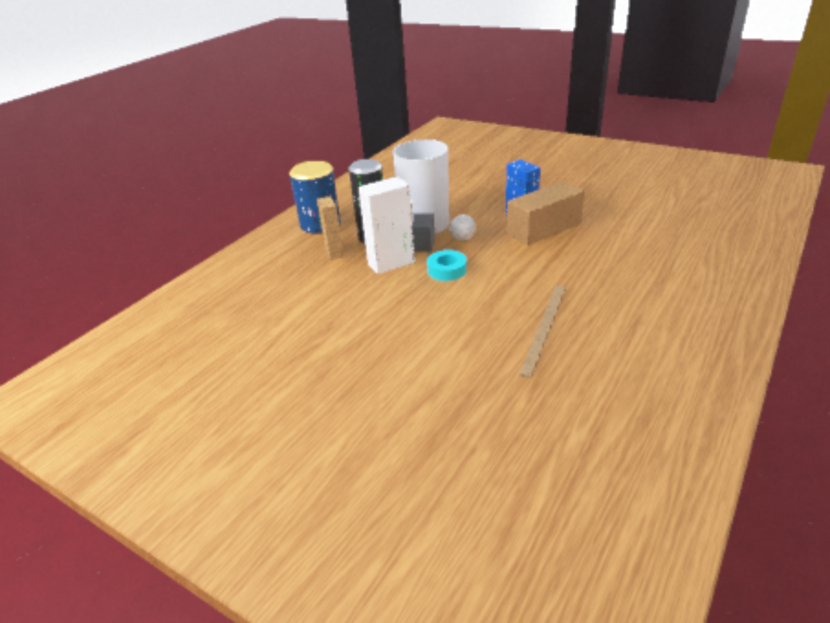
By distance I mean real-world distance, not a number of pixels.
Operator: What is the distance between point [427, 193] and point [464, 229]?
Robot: 3.4 inches
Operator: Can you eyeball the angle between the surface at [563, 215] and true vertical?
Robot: 0°
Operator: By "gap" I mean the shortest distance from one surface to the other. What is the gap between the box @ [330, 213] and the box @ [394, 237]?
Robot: 2.0 inches
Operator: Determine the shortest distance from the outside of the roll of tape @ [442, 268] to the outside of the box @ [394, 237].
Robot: 1.1 inches
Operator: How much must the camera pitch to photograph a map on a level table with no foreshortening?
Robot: 55°
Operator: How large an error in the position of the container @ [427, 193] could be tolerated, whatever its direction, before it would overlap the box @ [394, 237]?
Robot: 2.5 inches
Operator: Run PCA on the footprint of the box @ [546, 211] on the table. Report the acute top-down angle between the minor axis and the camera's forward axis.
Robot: 33°
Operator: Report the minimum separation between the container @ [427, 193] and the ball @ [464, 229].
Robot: 1.1 inches
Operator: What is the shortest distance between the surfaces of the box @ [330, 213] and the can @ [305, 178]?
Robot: 2.2 inches
